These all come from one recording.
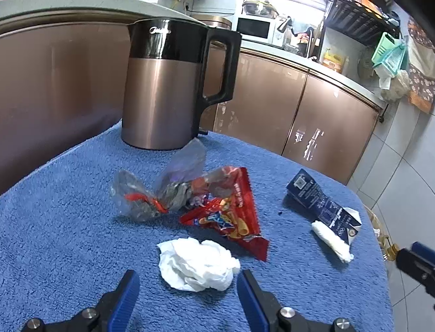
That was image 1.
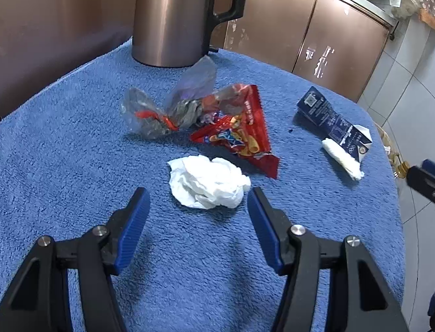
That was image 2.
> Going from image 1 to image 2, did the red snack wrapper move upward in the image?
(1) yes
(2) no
(1) yes
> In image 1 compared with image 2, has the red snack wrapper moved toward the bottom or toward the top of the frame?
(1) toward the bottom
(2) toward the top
(1) toward the bottom
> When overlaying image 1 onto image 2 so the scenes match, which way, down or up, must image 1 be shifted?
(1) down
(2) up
(2) up
